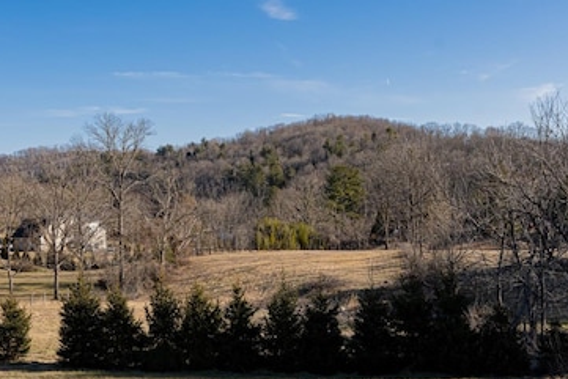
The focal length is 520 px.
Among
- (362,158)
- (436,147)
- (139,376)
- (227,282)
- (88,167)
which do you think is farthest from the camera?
(362,158)

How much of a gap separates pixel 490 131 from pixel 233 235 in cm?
3396

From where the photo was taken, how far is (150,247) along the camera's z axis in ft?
126

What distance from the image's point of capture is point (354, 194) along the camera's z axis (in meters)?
57.3

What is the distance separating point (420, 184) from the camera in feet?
125

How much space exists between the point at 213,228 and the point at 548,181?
43.2 meters

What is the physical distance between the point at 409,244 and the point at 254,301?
1244 cm

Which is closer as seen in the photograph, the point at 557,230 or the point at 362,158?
the point at 557,230

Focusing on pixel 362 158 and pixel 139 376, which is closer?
pixel 139 376

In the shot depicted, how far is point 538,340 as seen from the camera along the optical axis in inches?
567

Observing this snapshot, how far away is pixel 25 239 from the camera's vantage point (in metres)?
53.7

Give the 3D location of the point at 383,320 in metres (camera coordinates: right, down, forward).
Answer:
(2.61, 3.47, 14.51)

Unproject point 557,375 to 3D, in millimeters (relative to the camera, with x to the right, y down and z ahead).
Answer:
(6623, 4483, 13618)

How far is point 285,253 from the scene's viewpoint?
44636mm

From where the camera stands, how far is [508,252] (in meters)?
26.1

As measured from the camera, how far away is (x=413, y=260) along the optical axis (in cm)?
2763

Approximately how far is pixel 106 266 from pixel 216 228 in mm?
19439

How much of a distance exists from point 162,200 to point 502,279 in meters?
27.6

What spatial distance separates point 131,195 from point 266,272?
18.0 meters

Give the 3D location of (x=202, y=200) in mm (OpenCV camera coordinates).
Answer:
(-9759, 1253, 60807)

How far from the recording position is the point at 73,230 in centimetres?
3718

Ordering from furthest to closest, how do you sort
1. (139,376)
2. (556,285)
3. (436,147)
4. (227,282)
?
(436,147) > (227,282) > (556,285) > (139,376)

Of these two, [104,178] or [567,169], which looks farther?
[104,178]
